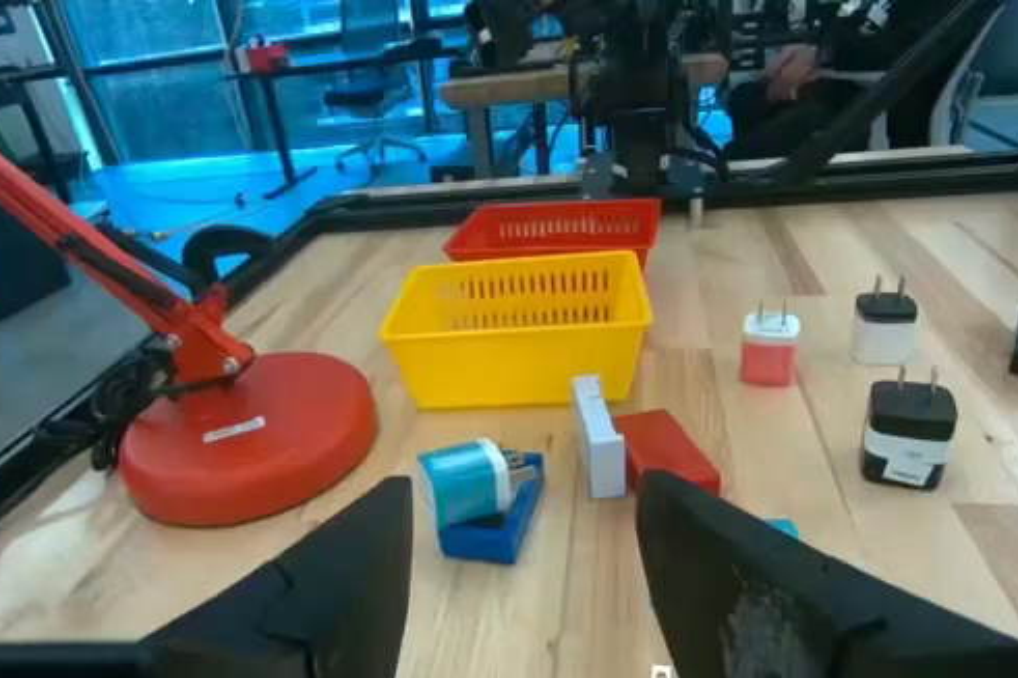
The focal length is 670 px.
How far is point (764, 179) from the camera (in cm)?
66.9
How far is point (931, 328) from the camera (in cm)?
42.4
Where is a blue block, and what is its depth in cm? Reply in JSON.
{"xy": [482, 540], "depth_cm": 29.3}
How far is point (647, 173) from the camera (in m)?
0.671
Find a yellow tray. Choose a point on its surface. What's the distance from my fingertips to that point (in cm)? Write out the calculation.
Where the fingertips would meet: pixel (533, 497), depth: about 11.0 cm
Yellow tray: pixel (564, 332), depth: about 35.6 cm
Ahead = object depth - fingertip depth = 35.6 - 11.0 = 24.6 cm
Right of the fingertips: about 4.0 cm
Down from the fingertips: about -4.4 cm
Total distance = sqrt(ahead^2 + right^2 + down^2) = sqrt(24.6^2 + 4.0^2 + (-4.4)^2) = 25.3 cm
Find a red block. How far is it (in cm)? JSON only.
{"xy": [662, 448], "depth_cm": 32.7}
